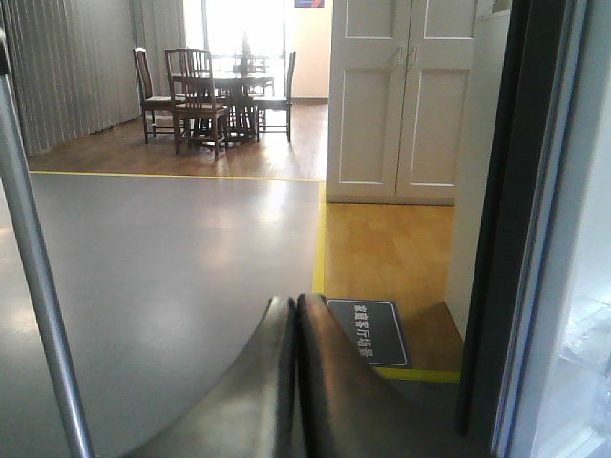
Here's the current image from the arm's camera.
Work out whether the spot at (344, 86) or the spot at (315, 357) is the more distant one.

The spot at (344, 86), it's more distant.

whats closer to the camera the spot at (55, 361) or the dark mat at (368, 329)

Going with the spot at (55, 361).

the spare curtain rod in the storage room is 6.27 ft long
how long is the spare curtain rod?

6.27 ft

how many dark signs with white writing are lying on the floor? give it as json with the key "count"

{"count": 1}

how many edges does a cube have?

12 edges

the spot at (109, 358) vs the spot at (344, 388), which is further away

The farther one is the spot at (109, 358).

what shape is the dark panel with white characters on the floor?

rectangular

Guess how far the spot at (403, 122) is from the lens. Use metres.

Roughly 3.02 meters from the viewpoint.

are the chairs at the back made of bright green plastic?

no, they're dark brown and look wooden

